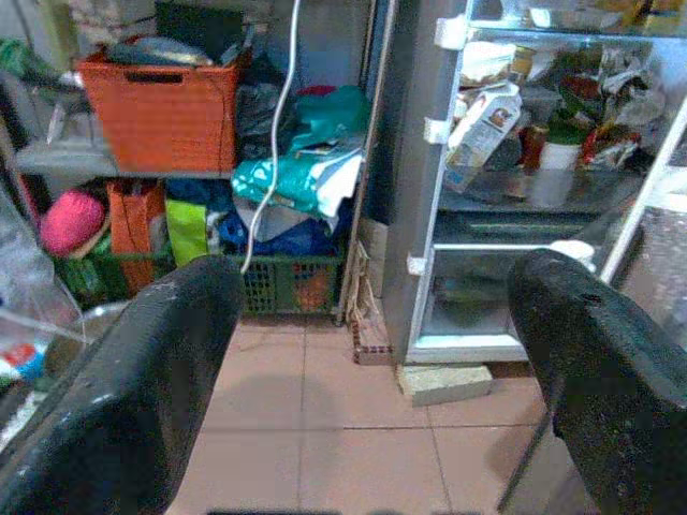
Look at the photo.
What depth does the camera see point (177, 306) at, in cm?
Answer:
7.0 centimeters
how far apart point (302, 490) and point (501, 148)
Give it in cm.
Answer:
74.7 centimeters
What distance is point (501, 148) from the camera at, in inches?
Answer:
33.0 inches
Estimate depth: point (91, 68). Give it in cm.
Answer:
72.4 centimeters
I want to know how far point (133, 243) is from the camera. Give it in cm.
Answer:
91.9 centimeters
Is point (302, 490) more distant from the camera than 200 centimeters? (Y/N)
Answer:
N
